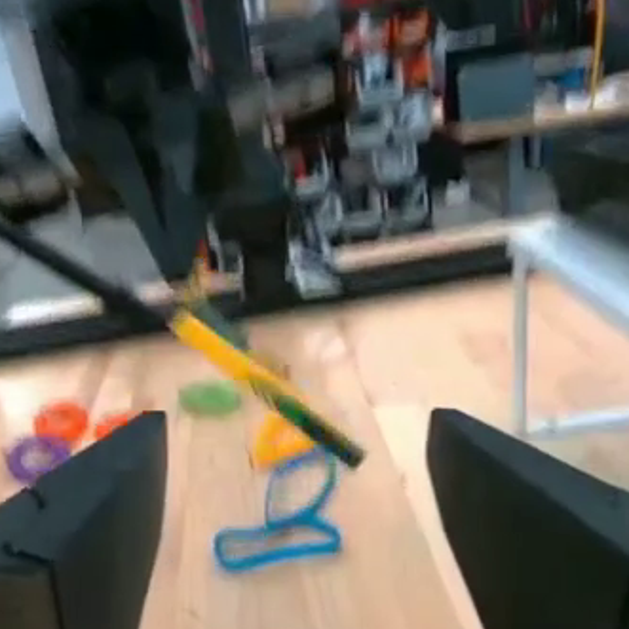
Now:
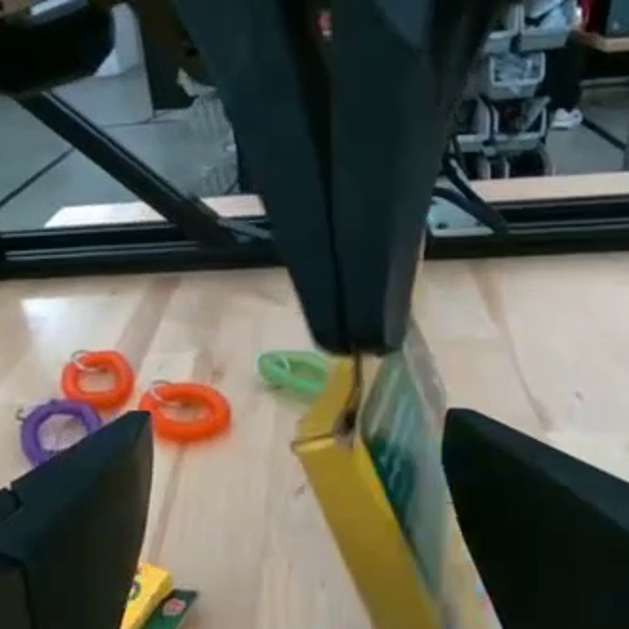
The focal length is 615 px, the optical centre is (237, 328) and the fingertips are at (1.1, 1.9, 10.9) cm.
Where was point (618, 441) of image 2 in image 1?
[414, 408]
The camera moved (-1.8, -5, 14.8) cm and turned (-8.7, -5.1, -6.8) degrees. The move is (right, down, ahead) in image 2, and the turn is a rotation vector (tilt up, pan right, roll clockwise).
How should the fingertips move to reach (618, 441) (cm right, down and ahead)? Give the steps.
In image 1: (414, 408)
Lens distortion: small
Without the rotation = (414, 408) rotated by (8.7, 5.1, 6.8) degrees = (467, 339)
Shift in x = 467 - 618 = -151 px
Pixels from centre = 467 - 237 = 230 px
Depth = (focal length * move right - pixels from centre * move ahead) / shift = (615 * (-1.8) - 230 * 14.8) / (-151) = (-1107 - 3404) / (-151) = -4511 / (-151) = 29.9 cm
Right of the camera ≈ 18.7 cm
Down from the camera ≈ 5.6 cm
From the fingertips = (right, down, depth) - fingertips = (18.7, 5.6, 29.9) - (1.1, 1.9, 10.9) = (17.6, 3.7, 19.0) cm
Would the fingertips close on that exact spot? no
